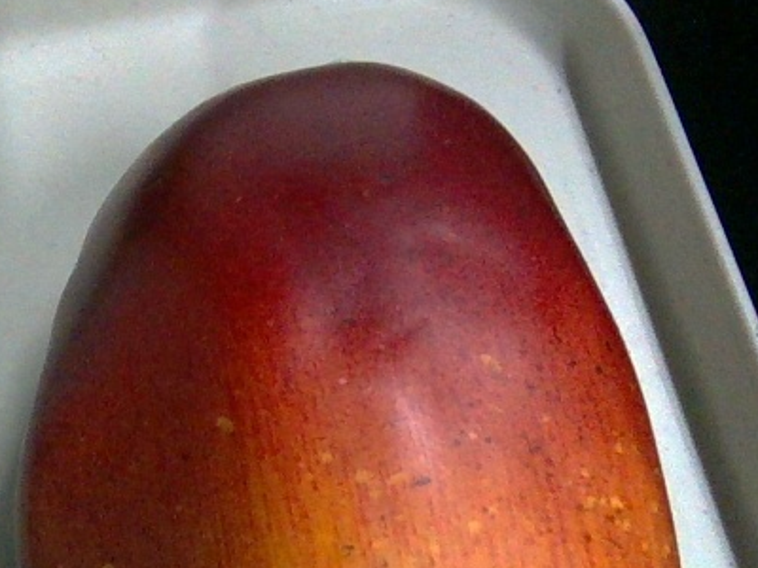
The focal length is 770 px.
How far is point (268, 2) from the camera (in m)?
0.13
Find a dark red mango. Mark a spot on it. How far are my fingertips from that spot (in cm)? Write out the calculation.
Where the fingertips would meet: at (333, 553), depth ≈ 10.0 cm
Dark red mango: at (351, 553), depth ≈ 5.6 cm
Forward = object depth − fingertip depth = 5.6 − 10.0 = -4.4 cm
Right of the fingertips ≈ -0.2 cm
Down from the fingertips ≈ -1.0 cm
Total distance = √(forward² + right² + down²) = √((-4.4)² + (-0.2)² + (-1.0)²) = 4.5 cm
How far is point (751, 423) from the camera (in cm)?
10.6
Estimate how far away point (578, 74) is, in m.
0.12
